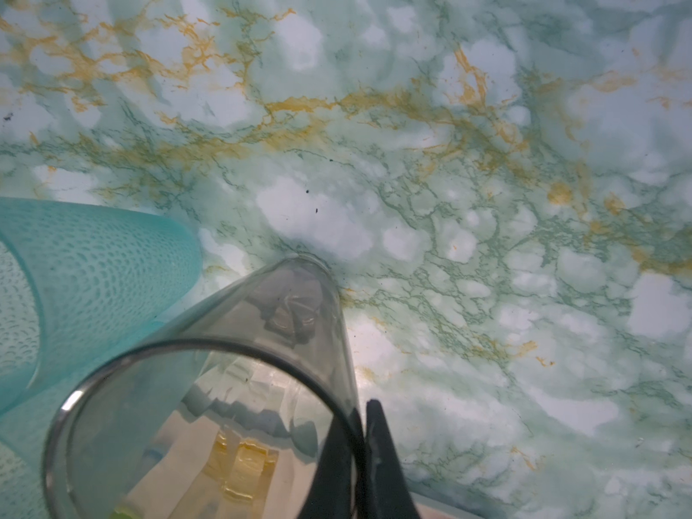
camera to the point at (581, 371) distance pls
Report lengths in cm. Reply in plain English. The point at (581, 371) appears at a camera distance of 20.7 cm.
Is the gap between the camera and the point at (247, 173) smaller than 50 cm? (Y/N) Y
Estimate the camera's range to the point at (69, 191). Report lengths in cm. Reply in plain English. The point at (69, 191) has a depth from the camera of 21.7 cm.
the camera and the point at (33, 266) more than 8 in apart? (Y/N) N
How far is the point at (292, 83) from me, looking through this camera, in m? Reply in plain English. The range from the camera to the point at (292, 83) is 0.188 m.
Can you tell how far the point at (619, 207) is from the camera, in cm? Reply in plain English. The point at (619, 207) lies at roughly 18.4 cm from the camera.
